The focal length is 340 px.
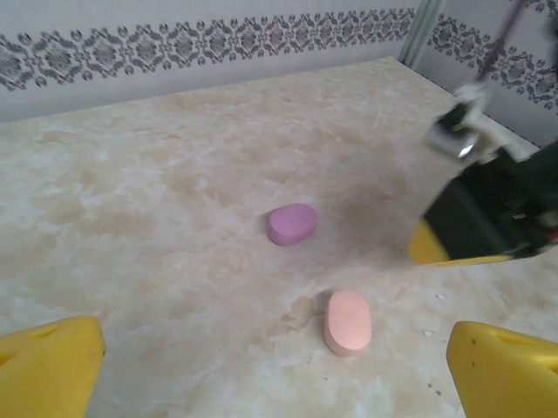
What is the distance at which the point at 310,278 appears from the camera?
1.199ft

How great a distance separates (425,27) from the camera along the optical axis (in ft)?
2.602

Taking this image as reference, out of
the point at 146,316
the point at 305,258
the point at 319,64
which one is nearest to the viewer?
the point at 146,316

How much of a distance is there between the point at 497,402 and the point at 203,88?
0.625 meters

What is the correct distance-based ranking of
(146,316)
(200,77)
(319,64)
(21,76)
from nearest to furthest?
1. (146,316)
2. (21,76)
3. (200,77)
4. (319,64)

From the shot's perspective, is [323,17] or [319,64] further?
[319,64]

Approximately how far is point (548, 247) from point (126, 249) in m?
0.366

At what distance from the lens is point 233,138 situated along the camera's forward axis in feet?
1.677

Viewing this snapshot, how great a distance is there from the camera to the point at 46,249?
34.3 centimetres

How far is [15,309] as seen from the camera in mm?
299

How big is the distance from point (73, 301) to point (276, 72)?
55.0 centimetres

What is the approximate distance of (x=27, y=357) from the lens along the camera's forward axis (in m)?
0.068

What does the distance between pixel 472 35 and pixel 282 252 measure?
27.19 inches

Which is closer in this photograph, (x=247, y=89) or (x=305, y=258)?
(x=305, y=258)

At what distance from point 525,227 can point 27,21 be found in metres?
0.568

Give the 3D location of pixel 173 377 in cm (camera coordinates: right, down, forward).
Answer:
(-8.2, 13.7, 28.1)

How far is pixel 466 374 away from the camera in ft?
0.271

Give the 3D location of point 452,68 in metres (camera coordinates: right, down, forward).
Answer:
(0.416, -0.332, 0.785)

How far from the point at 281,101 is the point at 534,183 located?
0.456m

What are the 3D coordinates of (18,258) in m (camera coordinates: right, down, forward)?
(-0.250, 0.046, 0.333)

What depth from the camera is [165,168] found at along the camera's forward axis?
17.64 inches

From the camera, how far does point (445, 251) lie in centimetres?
23.8

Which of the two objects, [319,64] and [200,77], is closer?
[200,77]
